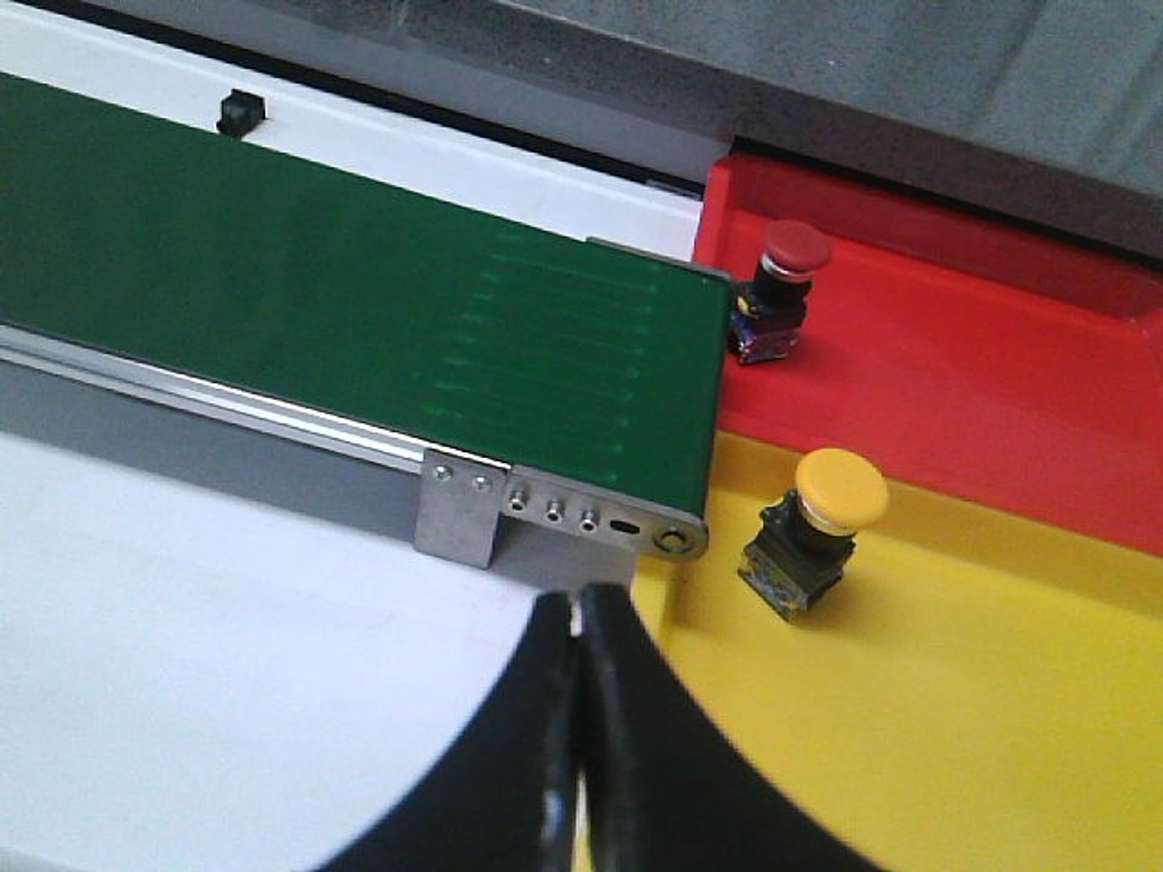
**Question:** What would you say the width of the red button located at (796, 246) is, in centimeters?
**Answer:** 3.4

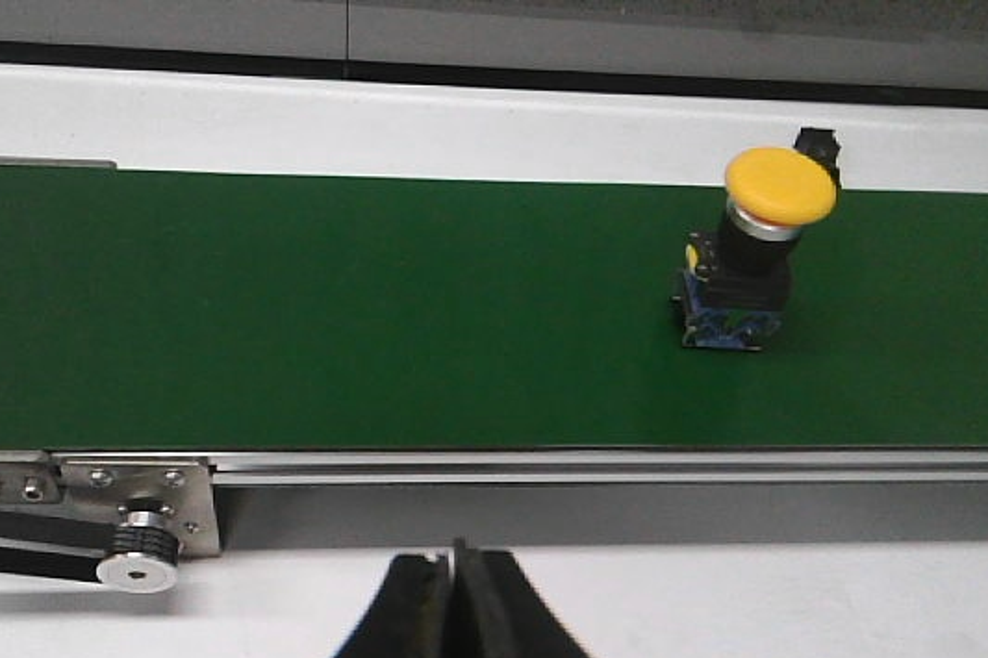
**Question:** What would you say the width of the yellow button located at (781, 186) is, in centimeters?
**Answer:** 3.7

